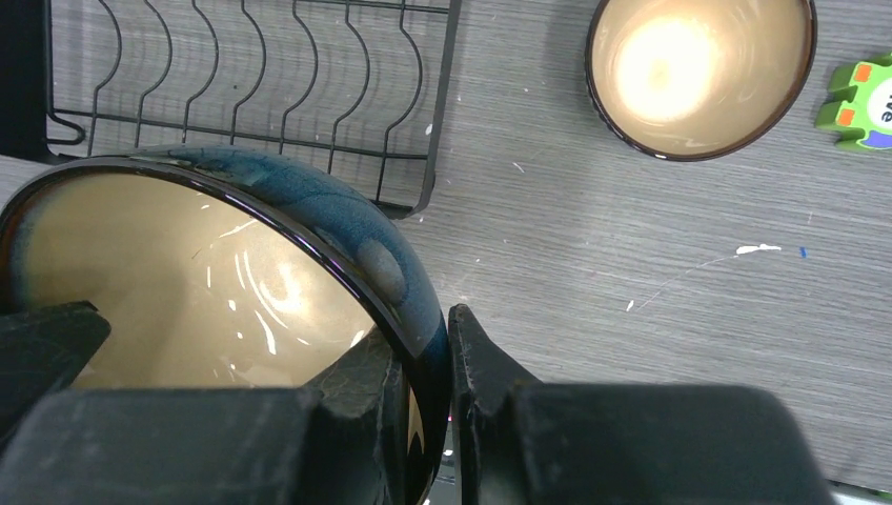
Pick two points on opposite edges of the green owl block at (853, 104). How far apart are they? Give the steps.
Actual size ~ 4.9 cm
Opposite edges: (853, 64), (853, 150)
Size in pixels = 150 - 64 = 86 px
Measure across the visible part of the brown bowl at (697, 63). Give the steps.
Actual size ~ 10.8 cm
Opposite edges: (587, 80), (805, 80)
Size in pixels = 805 - 587 = 218 px
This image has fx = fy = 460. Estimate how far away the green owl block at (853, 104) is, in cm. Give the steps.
Distance from the camera = focal length * actual size / size in pixels = 460 * 4.9 / 86 = 26.2 cm
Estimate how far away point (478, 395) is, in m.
0.074
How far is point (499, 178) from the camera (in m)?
0.312
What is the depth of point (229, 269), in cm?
15.6
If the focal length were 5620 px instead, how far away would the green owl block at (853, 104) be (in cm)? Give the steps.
Distance from the camera = focal length * actual size / size in pixels = 5620 * 4.9 / 86 = 320.2 cm
